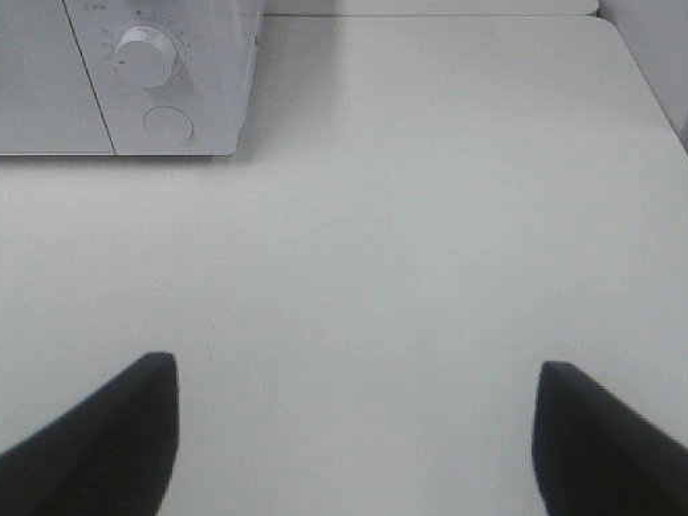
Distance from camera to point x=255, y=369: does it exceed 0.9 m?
no
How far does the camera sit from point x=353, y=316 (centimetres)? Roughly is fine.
42 cm or so.
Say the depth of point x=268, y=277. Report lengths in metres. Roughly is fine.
0.44 m.
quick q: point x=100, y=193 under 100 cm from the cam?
yes
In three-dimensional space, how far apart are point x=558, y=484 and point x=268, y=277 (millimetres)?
The distance is about 342 mm.
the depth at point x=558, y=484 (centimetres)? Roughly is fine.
Point x=558, y=484 sits about 11 cm away.
